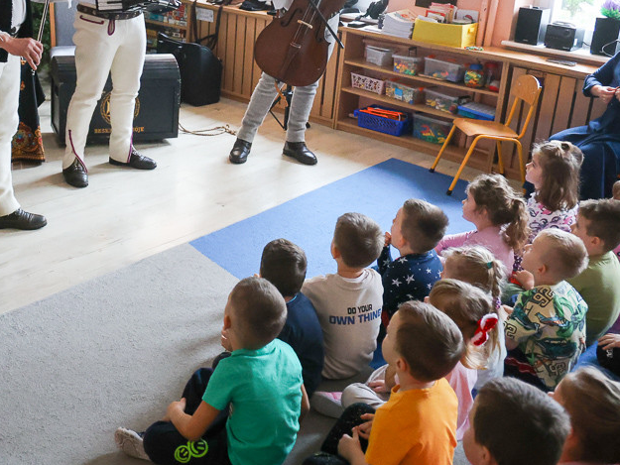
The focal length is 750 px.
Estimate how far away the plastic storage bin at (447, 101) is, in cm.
484.8
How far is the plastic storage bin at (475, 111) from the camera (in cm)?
470.3
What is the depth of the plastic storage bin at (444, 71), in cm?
482.8
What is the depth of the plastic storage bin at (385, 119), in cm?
511.7
